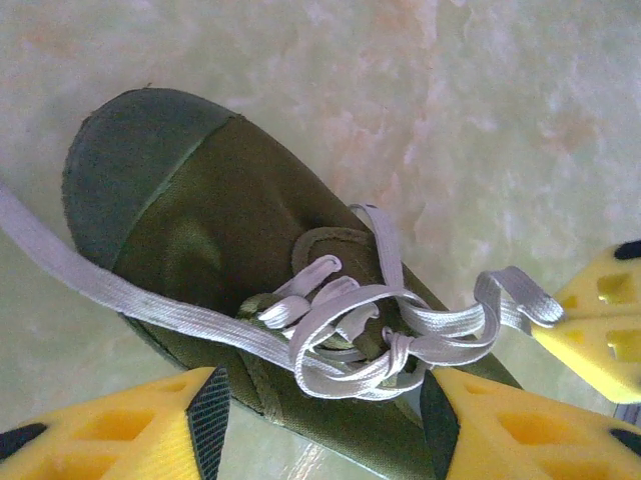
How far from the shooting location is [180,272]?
0.495ft

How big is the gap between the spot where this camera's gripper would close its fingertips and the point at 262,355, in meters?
0.06

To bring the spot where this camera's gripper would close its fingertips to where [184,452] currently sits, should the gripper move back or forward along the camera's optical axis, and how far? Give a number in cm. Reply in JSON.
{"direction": "back", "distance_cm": 2.8}

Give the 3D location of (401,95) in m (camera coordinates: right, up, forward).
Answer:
(0.051, 0.092, 0.250)

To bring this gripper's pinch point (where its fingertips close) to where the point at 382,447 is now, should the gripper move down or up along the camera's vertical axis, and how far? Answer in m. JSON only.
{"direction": "down", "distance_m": 0.061}

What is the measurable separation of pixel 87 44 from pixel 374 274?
0.17 meters

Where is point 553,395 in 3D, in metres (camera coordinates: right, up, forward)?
(0.160, -0.107, 0.267)

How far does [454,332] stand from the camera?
144 mm

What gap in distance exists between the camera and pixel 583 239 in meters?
0.30

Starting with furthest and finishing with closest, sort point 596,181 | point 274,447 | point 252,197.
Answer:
point 596,181 → point 274,447 → point 252,197

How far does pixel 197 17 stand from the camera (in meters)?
0.20

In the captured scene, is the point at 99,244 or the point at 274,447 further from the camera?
the point at 274,447

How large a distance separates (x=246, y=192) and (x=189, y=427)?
10.3 centimetres

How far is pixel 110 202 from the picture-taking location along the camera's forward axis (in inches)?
5.62

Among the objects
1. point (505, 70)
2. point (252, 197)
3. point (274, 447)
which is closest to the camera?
point (252, 197)

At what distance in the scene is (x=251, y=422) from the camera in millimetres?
187

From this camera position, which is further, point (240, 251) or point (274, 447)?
point (274, 447)

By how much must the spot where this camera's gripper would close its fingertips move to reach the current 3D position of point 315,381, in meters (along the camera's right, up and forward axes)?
(-0.003, -0.016, 0.032)

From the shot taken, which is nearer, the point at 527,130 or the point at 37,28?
the point at 37,28

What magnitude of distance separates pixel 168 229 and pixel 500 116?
0.808 feet

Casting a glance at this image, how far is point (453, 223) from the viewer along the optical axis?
25.2 centimetres

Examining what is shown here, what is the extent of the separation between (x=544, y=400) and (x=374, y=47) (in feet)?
0.76

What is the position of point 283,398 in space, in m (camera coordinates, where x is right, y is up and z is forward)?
(-0.015, -0.064, 0.158)

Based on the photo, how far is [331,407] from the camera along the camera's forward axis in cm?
16.4

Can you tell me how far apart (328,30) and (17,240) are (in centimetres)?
19.5

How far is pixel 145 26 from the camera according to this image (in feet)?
0.63

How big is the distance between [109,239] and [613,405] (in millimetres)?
351
